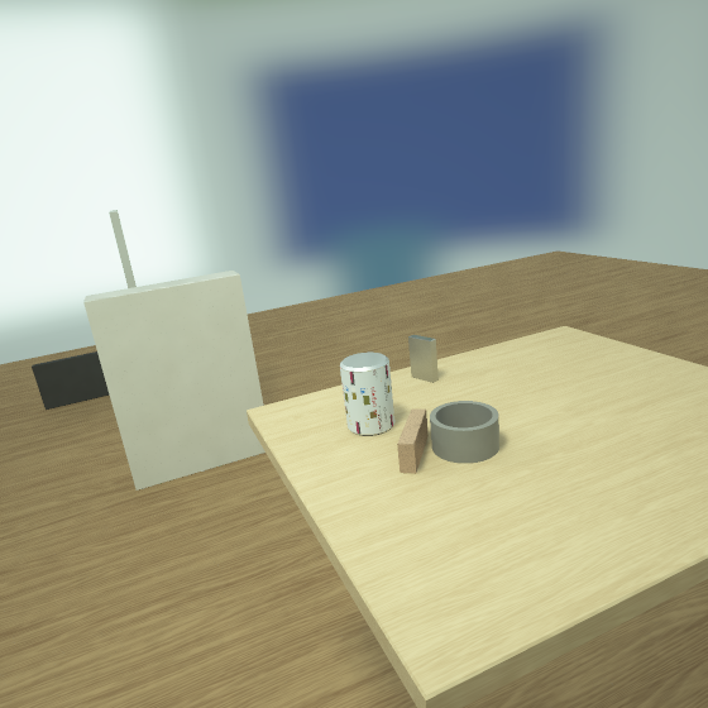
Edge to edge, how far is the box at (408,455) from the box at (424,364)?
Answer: 19.8 centimeters.
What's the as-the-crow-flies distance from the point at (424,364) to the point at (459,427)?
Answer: 28.7 centimeters.
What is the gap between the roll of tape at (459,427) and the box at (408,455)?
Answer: 1.0 centimeters.
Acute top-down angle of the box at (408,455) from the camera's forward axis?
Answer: 18°.
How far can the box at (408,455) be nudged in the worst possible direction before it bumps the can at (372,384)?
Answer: 3.9 centimeters.
